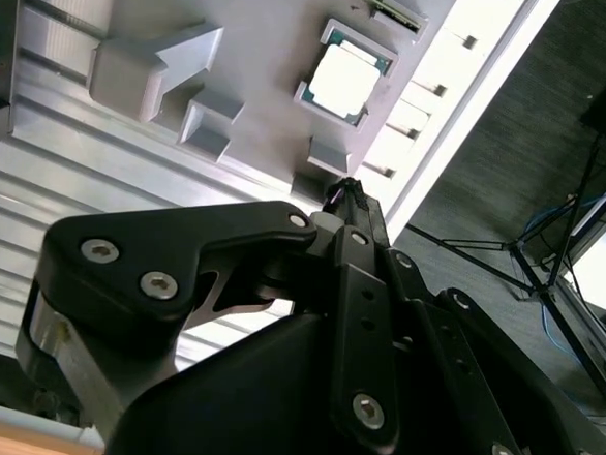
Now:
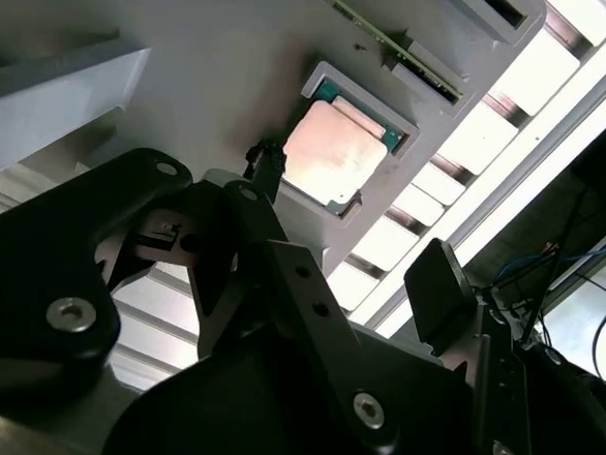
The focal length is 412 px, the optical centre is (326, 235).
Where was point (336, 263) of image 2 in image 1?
[357, 164]
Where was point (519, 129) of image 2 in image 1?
[471, 51]
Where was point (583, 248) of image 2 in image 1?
[601, 192]
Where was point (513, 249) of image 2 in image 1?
[536, 205]
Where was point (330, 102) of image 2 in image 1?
[339, 45]
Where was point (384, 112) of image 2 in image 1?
[374, 47]
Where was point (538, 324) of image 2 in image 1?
[567, 274]
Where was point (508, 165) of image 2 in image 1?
[468, 77]
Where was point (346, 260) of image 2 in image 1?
[364, 164]
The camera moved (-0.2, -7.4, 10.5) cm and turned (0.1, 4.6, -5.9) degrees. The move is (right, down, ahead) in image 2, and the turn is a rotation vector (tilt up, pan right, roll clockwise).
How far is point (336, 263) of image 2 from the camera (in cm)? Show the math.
Same point in image 1: (357, 164)
Lens distortion: small
Corrected for the turn = (357, 164) rotated by (-0.1, -4.6, 5.9) degrees = (331, 167)
Disparity in y = 167 - 263 = -96 px
Pixels from centre = 167 - 235 = -68 px
Depth = (focal length * move down - pixels from centre * move ahead) / disparity = (412 * (-7.4) - (-68) * 10.5) / (-96) = (-3048.8 - (-714)) / (-96) = -2334.8 / (-96) = 24.3 cm
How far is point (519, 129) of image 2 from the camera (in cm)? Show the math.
Same point in image 1: (471, 51)
Lens distortion: small
Corrected for the turn = (471, 51) rotated by (-0.1, -4.6, 5.9) degrees = (452, 70)
Disparity in x = 452 - 519 = -67 px
Pixels from centre = 452 - 326 = 126 px
Depth = (focal length * move right - pixels from centre * move ahead) / disparity = (412 * (-0.2) - 126 * 10.5) / (-67) = (-82.4 - 1323) / (-67) = -1405.4 / (-67) = 21.0 cm
